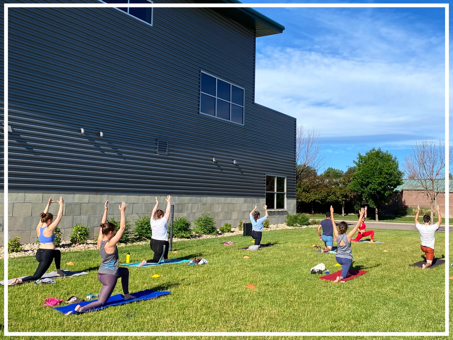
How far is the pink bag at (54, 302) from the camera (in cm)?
660.2
